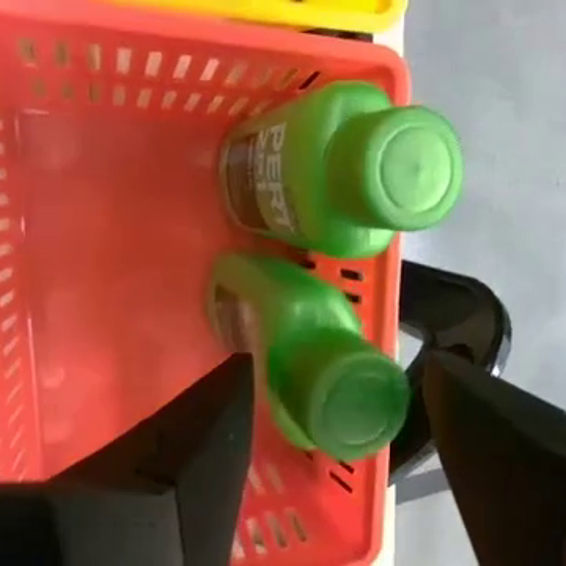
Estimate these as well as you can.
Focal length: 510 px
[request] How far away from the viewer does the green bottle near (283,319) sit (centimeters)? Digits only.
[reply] 11.7
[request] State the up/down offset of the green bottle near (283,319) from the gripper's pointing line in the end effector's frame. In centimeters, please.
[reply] 0.7 up
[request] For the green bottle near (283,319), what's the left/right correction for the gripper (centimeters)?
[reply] 1.4 left
